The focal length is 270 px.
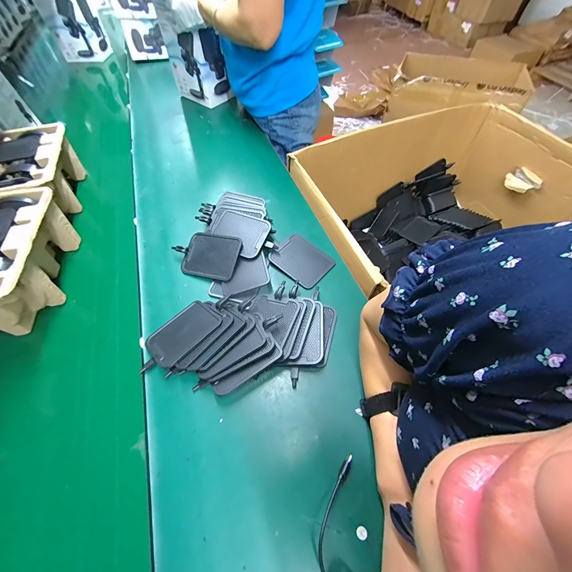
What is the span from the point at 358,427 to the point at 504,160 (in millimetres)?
850

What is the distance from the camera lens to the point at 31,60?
4.356ft

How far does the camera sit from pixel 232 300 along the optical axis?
1.418 feet

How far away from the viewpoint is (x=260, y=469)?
315 mm

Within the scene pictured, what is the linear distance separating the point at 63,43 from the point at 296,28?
1059 mm

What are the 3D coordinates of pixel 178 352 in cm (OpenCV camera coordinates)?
(-14.6, 9.1, 36.7)

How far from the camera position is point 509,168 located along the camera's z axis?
2.458ft

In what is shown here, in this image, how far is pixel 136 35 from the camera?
1002mm

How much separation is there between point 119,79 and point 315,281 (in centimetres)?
135.5

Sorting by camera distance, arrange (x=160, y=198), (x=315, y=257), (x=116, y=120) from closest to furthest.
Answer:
1. (x=315, y=257)
2. (x=160, y=198)
3. (x=116, y=120)

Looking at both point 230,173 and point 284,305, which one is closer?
point 284,305

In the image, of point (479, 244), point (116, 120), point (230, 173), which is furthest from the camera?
point (116, 120)

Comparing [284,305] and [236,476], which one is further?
[284,305]

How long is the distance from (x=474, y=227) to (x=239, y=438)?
33.12 inches

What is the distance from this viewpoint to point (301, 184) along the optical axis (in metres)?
0.580

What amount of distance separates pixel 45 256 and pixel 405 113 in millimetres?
1713

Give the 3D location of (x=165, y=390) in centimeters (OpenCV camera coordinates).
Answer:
(-15.8, 13.6, 35.4)

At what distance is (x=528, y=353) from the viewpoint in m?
0.128

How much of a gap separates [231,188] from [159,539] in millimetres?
578

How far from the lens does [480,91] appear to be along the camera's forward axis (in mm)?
1306

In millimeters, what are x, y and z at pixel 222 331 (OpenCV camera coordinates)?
(-91, 65, 383)

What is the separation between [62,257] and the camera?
503mm
